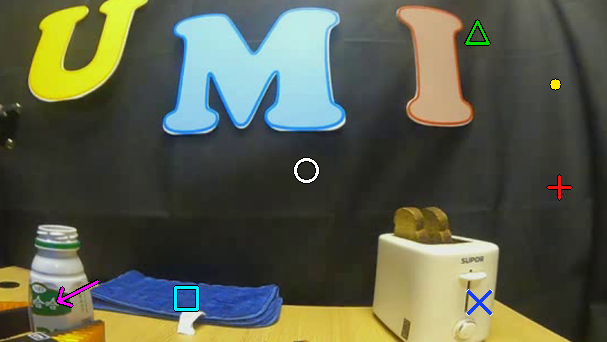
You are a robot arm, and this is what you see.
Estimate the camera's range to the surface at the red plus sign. 57.0 cm.
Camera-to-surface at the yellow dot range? 60.7 cm.
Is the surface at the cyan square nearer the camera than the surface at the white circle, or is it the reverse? The surface at the cyan square.
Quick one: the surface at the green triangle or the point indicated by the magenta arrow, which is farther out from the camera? The surface at the green triangle.
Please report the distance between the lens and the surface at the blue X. 39.0 cm.
